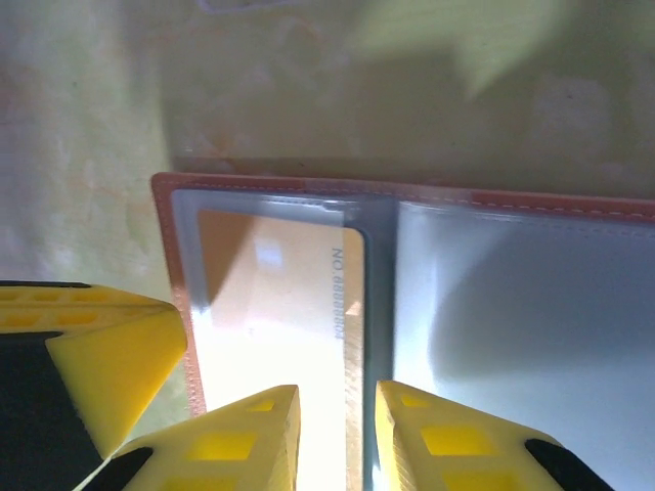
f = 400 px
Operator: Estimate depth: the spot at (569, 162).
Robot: 7.8 centimeters.
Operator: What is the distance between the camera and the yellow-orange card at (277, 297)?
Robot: Close to 11.7 centimeters.
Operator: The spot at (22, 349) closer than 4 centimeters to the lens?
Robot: no
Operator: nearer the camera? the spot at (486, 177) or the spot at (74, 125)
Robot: That's the spot at (486, 177).
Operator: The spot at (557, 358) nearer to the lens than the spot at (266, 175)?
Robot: yes
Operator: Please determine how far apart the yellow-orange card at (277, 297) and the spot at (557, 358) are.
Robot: My estimate is 7.2 centimeters.
